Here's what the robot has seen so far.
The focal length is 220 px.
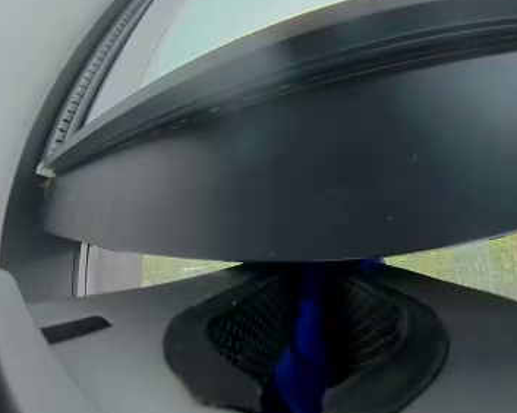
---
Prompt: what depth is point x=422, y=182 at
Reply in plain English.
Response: Point x=422, y=182 sits about 7.1 cm away.

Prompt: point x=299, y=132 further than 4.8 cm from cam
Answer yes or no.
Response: yes

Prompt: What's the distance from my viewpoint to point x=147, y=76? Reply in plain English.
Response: 33.8 cm.

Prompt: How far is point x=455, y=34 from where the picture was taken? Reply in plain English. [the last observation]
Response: Close to 5.4 cm.

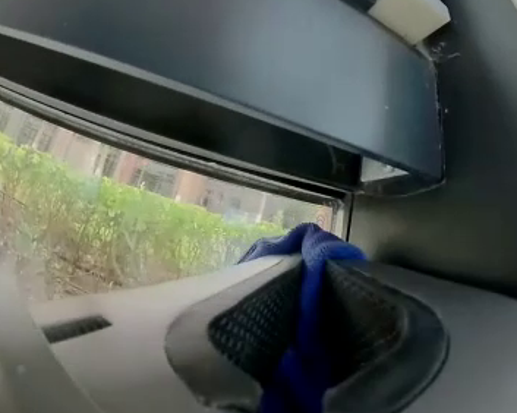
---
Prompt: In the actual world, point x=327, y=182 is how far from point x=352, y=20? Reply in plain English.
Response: Straight line: 8.9 cm.

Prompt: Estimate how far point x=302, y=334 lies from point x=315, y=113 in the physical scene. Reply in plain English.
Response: roughly 11.1 cm

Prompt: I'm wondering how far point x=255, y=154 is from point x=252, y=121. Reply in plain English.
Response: About 1.8 cm.

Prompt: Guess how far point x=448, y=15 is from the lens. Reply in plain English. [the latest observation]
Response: Roughly 5.5 cm.

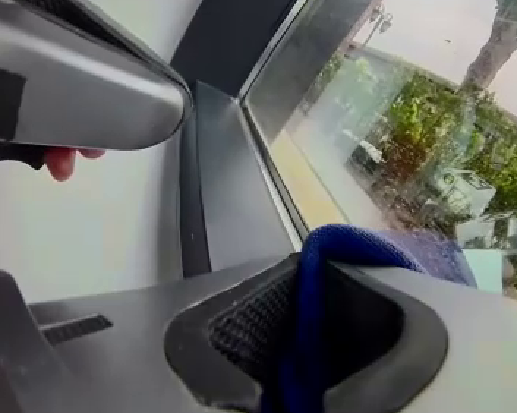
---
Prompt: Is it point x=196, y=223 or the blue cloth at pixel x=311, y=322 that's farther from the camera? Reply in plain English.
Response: Point x=196, y=223, I'd say.

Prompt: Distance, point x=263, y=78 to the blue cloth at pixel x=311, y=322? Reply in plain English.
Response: Around 35.3 cm.

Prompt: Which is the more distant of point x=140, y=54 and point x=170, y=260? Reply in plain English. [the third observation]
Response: I think point x=170, y=260.

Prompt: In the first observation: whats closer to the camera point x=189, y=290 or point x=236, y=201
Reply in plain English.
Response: Point x=189, y=290.

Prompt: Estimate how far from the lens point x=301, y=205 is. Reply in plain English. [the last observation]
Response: I'd estimate 22.6 cm.

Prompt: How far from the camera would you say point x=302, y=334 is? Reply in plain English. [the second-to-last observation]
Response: Point x=302, y=334 sits about 11.4 cm away.

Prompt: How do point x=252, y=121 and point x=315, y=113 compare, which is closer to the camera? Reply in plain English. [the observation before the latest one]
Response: Should be point x=315, y=113.

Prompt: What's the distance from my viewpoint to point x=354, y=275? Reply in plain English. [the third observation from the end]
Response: That's 8.9 cm.

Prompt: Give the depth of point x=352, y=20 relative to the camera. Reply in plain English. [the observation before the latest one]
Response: The camera is 6.5 cm from point x=352, y=20.

